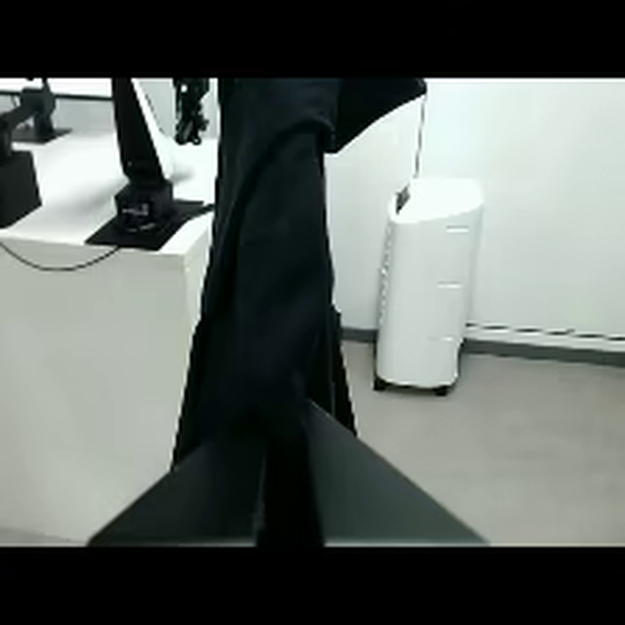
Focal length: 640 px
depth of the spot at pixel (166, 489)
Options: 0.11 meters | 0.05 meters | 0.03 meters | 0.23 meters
0.11 meters
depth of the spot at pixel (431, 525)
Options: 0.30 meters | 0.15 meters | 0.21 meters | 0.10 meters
0.10 meters
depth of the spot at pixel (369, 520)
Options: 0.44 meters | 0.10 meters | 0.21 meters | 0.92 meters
0.10 meters
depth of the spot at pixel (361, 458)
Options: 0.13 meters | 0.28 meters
0.13 meters
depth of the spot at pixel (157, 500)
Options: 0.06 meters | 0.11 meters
0.11 meters
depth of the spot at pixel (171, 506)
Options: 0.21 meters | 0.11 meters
0.11 meters
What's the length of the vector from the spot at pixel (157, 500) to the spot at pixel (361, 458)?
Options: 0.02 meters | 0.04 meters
0.04 meters
